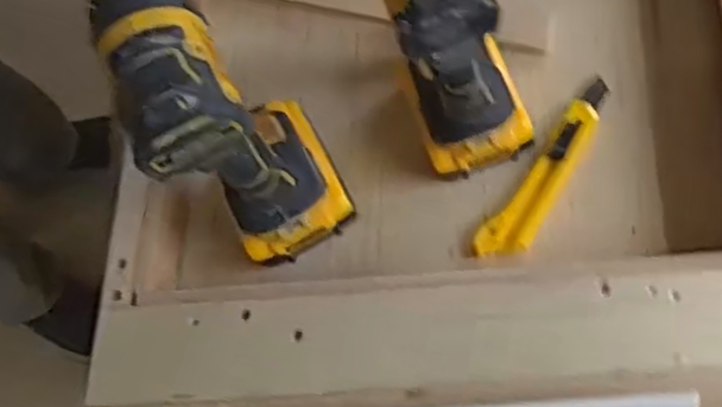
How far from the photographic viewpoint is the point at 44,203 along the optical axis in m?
1.641

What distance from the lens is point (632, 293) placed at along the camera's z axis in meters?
0.531

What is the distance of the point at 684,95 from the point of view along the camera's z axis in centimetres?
61.2

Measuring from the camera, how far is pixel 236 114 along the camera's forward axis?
44.2 cm

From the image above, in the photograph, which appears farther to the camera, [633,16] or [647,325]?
[633,16]

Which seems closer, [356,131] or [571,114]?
[571,114]

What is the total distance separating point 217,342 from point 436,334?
148mm

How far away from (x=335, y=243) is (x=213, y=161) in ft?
0.672

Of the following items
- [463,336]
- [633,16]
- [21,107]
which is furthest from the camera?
[21,107]

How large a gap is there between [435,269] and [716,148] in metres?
0.239

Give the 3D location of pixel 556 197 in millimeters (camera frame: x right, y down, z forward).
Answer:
(150, -4, 605)

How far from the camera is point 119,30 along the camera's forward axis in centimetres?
45.1

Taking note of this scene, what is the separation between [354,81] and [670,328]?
13.21 inches

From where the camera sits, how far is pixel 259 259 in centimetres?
61.3

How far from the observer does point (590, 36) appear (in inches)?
25.39

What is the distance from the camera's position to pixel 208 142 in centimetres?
44.7

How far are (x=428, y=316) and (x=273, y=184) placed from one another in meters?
0.141

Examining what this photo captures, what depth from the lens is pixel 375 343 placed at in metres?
0.575

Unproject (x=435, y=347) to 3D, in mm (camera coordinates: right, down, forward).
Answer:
(54, 100, 578)

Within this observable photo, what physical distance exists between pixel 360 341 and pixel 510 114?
19.2cm

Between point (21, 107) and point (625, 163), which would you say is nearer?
point (625, 163)

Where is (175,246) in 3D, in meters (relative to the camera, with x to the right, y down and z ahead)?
(-0.134, 0.030, 0.656)

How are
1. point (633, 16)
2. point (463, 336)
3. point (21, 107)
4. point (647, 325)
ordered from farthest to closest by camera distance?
point (21, 107) → point (633, 16) → point (463, 336) → point (647, 325)
